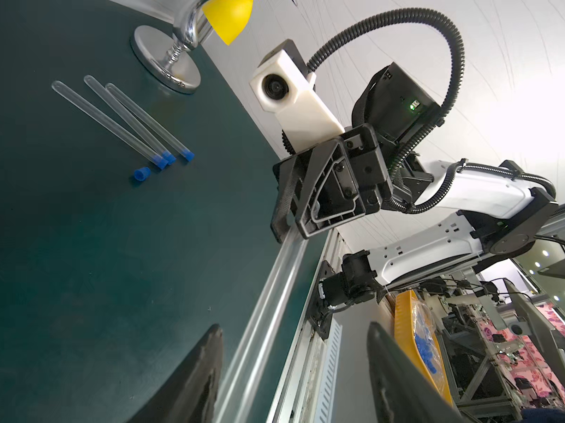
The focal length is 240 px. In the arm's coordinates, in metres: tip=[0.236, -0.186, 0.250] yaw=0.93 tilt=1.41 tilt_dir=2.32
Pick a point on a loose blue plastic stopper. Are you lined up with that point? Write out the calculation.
Loose blue plastic stopper: pixel (141, 173)
Where the gripper would land if lowered straight down: (75, 422)
Error right in the image ≈ -0.076 m (measured in the arm's xy plane; from this camera angle, the point appears right of the landing spot)
Error up in the image ≈ 0.250 m
Image right, in the arm's axes = (cos(yaw), sin(yaw)) = (cos(0.93), sin(0.93)) = (0.598, 0.802)
Image up, in the arm's axes = (-sin(yaw), cos(yaw)) = (-0.802, 0.598)
Move = error right * image right + error up * image up = -0.076 * (0.598, 0.802) + 0.250 * (-0.802, 0.598) = (-0.246, 0.089) m
Goal = tip + move = (0.236, -0.186) + (-0.246, 0.089) = (-0.010, -0.097) m
Distance to move = sqrt((-0.246)^2 + 0.089^2) = 0.262 m
Lined up (within 0.02 m)? 0.262 >= 0.02, so no
